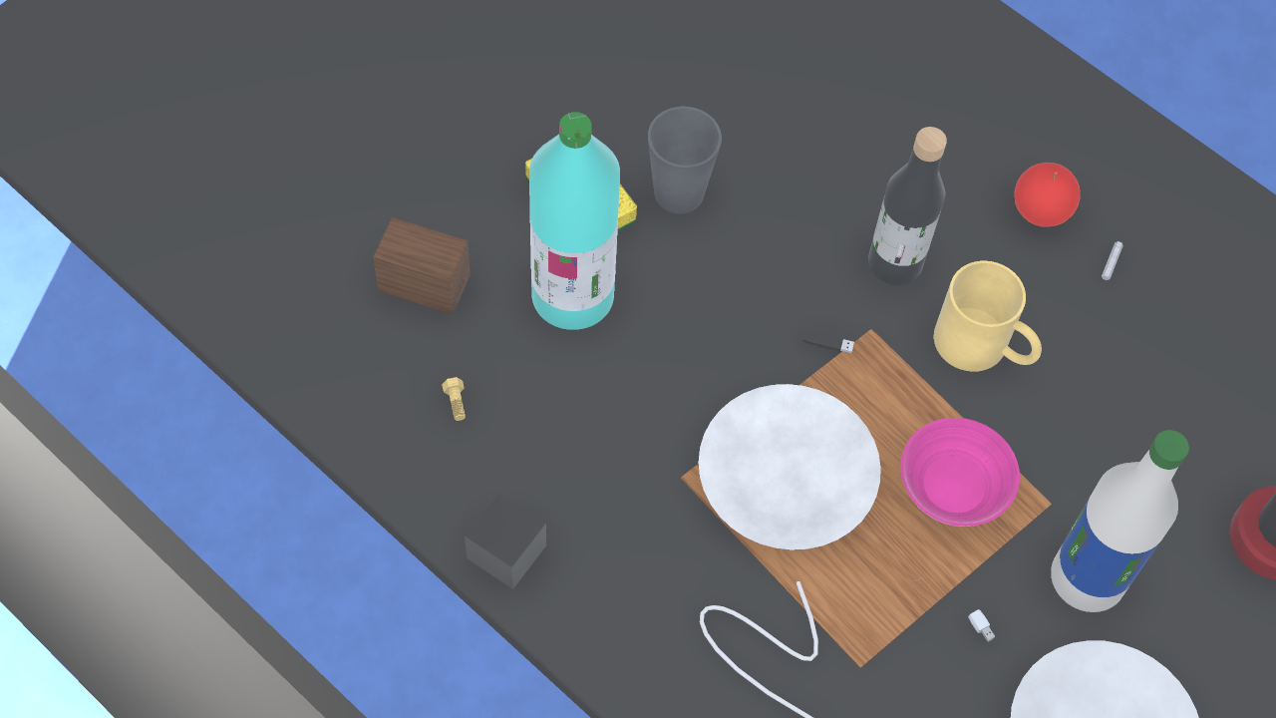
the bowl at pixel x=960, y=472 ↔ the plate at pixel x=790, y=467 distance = 0.17 m
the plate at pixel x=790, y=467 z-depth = 2.00 m
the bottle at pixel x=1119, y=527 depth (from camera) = 1.78 m
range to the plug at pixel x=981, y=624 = 1.92 m
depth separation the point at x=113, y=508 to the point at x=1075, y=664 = 0.47 m
